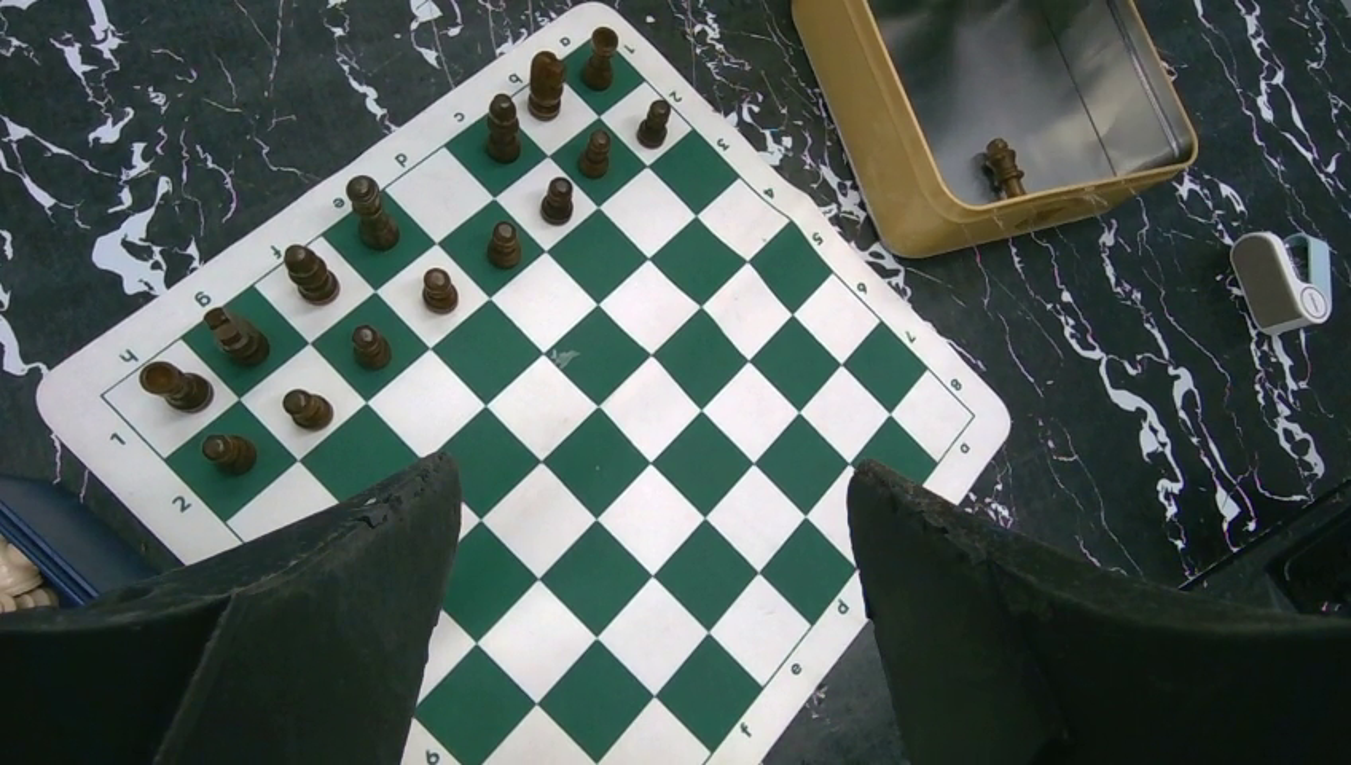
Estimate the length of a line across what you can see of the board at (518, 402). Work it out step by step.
Real size ≈ 33.4 cm
Edge pixels: (305, 195), (814, 689)
Size in the image = √((814 − 305)² + (689 − 195)²) = 709 px
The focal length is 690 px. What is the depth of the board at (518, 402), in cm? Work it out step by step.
Depth = focal length × real size / size in the image = 690 × 33.4 / 709 = 32.5 cm
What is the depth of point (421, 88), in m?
0.35
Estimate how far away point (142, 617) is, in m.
0.06
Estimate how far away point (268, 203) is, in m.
0.32
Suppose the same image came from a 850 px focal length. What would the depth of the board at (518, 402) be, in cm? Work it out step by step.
Depth = focal length × real size / size in the image = 850 × 33.4 / 709 = 40.0 cm
